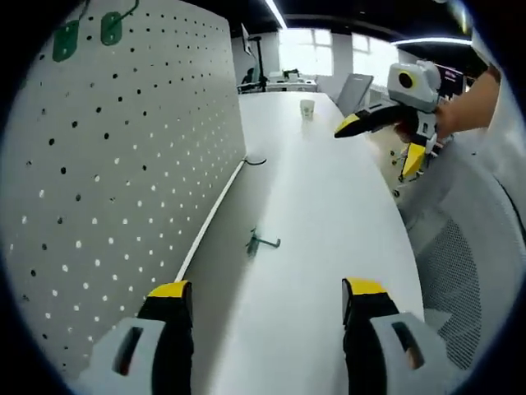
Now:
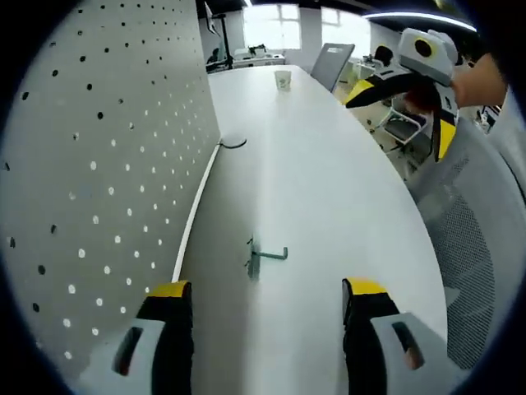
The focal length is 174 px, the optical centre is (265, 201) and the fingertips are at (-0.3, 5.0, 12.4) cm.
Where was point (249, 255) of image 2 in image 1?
[250, 239]
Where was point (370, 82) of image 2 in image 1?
[357, 116]
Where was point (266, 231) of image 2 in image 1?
[269, 223]
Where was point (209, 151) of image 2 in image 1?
[234, 165]
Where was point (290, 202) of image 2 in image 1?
[291, 208]
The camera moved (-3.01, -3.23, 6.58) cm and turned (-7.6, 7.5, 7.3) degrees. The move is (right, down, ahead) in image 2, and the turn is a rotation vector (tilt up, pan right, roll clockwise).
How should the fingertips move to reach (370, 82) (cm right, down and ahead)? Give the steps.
Match in image 1: (357, 116)
Lens distortion: too large to triangulate
Depth ~ 14.3 cm
Right of the camera ~ 12.5 cm
Down from the camera ~ -14.1 cm
Offset = (right, down, depth) - fingertips = (12.5, -14.1, 14.3) - (-0.3, 5.0, 12.4) = (12.8, -19.1, 1.9) cm
Between the fingers? no
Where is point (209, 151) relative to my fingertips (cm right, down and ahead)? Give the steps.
Match in image 1: (234, 165)
Lens distortion: small
Without the rotation = (234, 165) rotated by (7.6, -7.5, -7.3) degrees = (202, 145)
Disparity in x = 202 - 209 = -7 px, too small to triangulate
Depth ~ 29.5 cm
Right of the camera ~ -10.1 cm
Down from the camera ~ -9.1 cm
Offset = (right, down, depth) - fingertips = (-10.1, -9.1, 29.5) - (-0.3, 5.0, 12.4) = (-9.8, -14.1, 17.1) cm
Between the fingers? no
